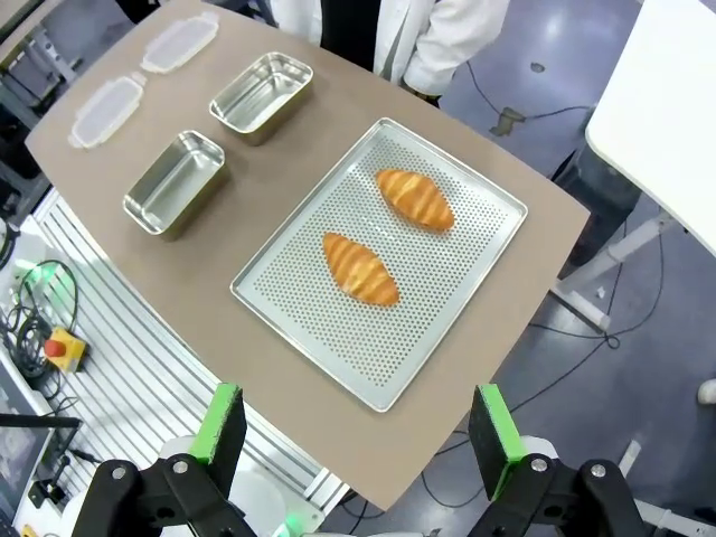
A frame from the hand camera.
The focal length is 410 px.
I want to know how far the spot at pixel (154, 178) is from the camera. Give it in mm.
656 mm
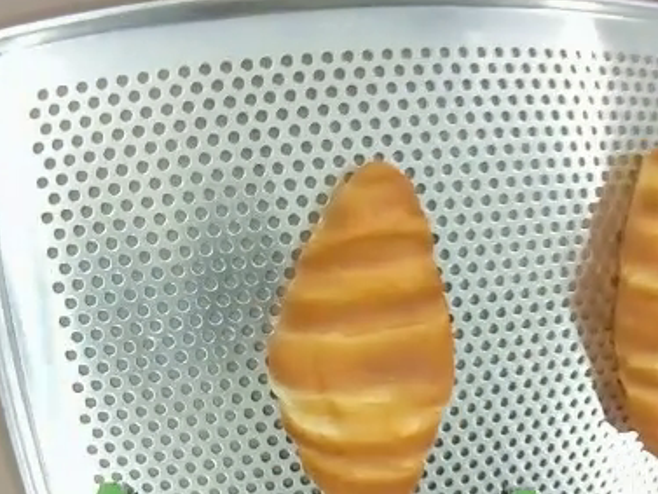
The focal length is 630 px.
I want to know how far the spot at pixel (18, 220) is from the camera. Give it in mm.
231 mm
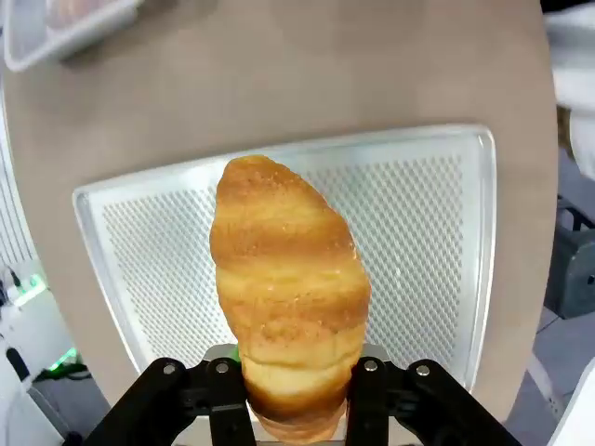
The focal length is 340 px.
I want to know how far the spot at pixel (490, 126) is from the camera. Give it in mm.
252 mm
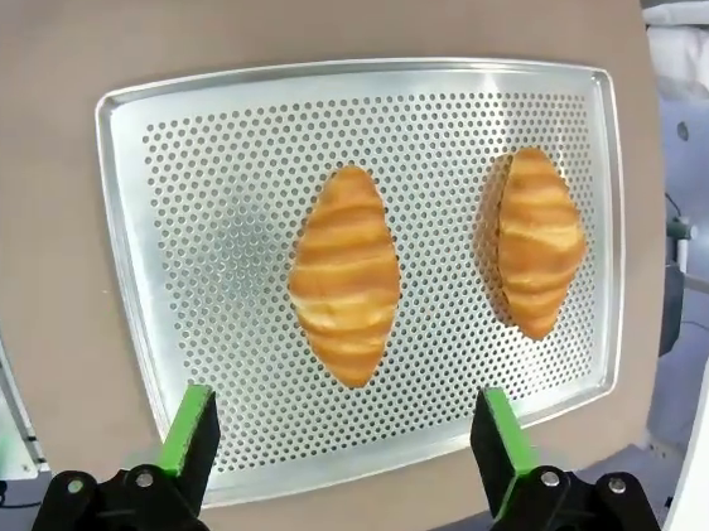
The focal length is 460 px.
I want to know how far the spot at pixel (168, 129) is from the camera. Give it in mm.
271 mm
